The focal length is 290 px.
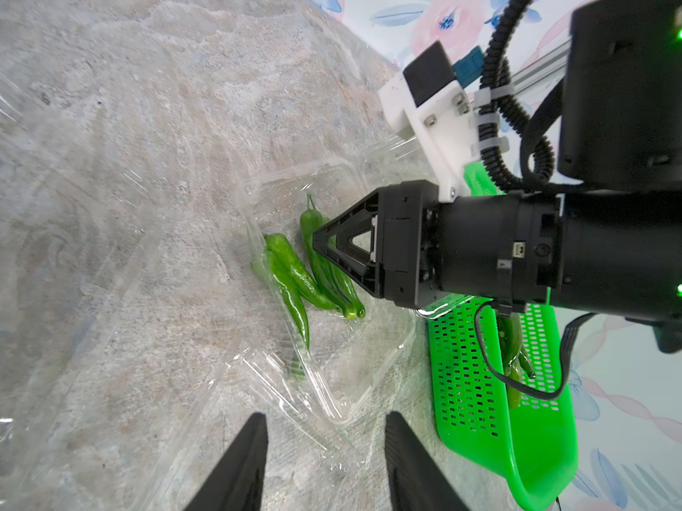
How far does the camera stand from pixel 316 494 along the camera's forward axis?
9.05 inches

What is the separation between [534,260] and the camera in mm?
144

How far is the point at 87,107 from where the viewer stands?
6.99 inches

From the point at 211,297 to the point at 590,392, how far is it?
70.6 centimetres

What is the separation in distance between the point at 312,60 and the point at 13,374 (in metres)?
0.374

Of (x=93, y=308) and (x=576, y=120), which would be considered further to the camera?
(x=93, y=308)

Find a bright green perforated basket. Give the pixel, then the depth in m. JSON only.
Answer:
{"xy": [474, 354], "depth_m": 0.324}

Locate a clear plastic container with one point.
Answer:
[340, 397]

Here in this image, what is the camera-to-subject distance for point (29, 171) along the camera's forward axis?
0.497 ft

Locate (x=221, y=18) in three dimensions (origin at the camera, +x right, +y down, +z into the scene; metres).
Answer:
(-0.114, -0.211, 0.269)

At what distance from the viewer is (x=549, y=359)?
1.537 ft

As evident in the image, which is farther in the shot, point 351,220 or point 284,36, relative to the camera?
point 284,36

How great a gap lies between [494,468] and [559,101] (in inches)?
12.25

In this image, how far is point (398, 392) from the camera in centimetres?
32.8

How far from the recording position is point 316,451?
239 mm

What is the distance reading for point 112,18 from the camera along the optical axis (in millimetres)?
200

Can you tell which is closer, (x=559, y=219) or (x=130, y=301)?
(x=559, y=219)

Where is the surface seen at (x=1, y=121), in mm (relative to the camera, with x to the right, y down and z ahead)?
(-186, -69, 148)
